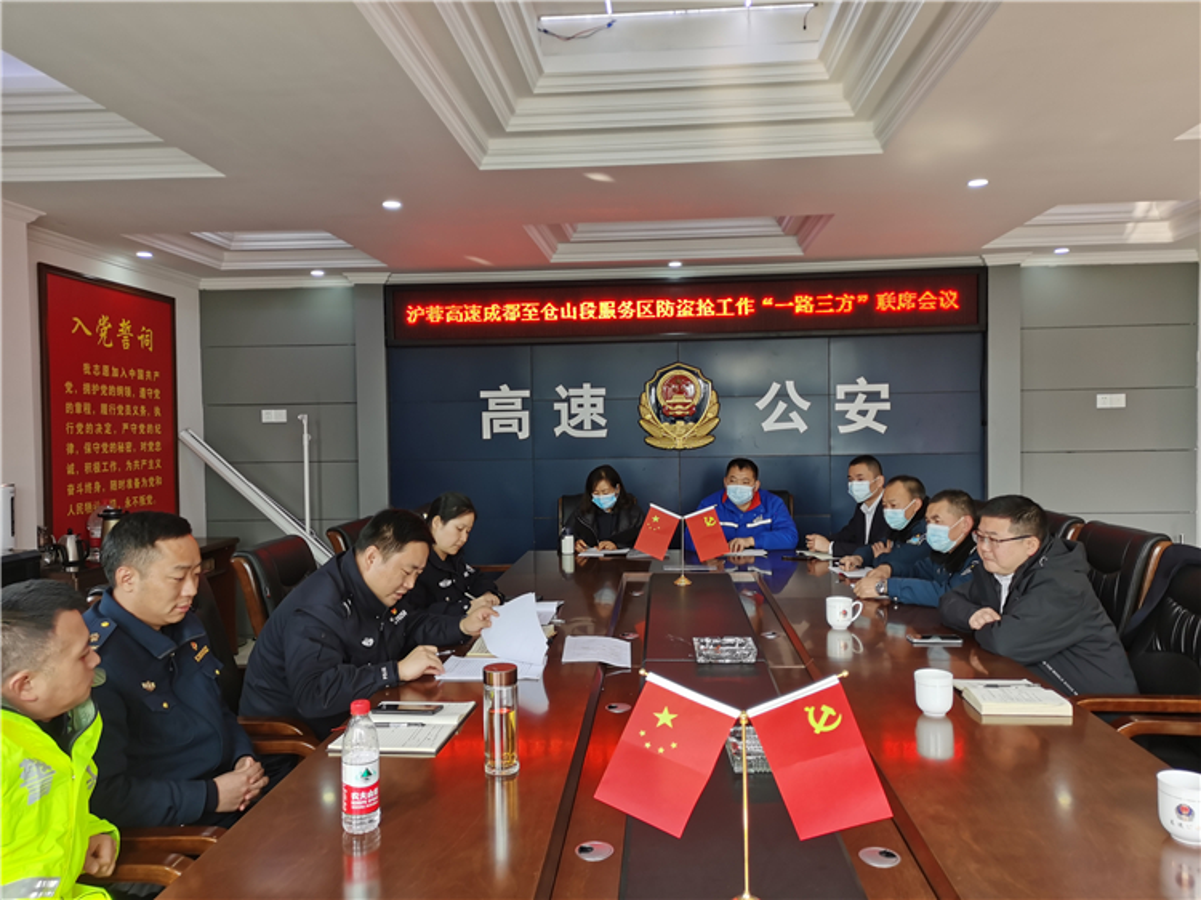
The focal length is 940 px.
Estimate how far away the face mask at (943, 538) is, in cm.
360.0
